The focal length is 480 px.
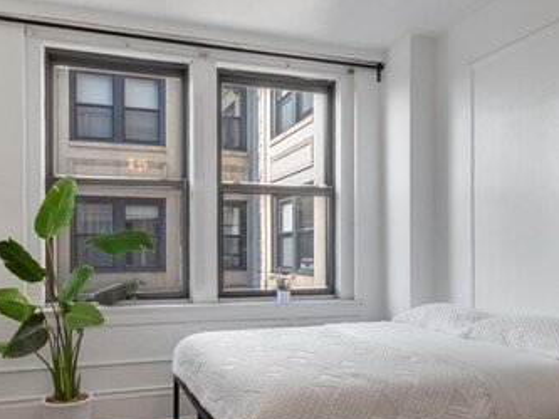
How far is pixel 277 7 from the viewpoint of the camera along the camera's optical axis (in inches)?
132

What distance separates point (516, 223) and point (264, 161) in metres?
1.85

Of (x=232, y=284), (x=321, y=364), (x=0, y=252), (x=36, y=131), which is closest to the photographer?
(x=321, y=364)

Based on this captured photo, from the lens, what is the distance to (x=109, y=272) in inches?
135

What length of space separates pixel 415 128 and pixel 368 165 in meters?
0.46

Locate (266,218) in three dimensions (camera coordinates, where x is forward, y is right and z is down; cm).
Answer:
(389, -12, 9)

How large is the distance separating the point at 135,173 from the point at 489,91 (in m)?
2.49

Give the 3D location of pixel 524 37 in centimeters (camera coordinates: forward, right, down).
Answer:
(318, 145, -101)

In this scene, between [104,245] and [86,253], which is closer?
[104,245]

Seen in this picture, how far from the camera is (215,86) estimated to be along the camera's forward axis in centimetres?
364

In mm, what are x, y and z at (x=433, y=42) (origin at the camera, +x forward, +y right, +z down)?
(3932, 1139, -1234)

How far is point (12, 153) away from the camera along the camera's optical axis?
3.02 m

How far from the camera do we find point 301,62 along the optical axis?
3912mm

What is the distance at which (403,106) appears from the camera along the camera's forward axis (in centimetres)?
388

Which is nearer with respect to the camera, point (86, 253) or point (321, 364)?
point (321, 364)

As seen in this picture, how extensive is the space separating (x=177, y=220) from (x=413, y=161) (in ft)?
5.98

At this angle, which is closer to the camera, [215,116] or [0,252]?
[0,252]

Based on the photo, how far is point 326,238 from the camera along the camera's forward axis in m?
4.05

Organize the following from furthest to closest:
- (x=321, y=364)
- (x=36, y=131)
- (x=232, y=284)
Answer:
(x=232, y=284) → (x=36, y=131) → (x=321, y=364)

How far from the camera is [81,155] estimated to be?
3422mm

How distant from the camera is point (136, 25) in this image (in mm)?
3394

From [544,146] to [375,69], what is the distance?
1557 millimetres

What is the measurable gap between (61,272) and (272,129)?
2024 mm
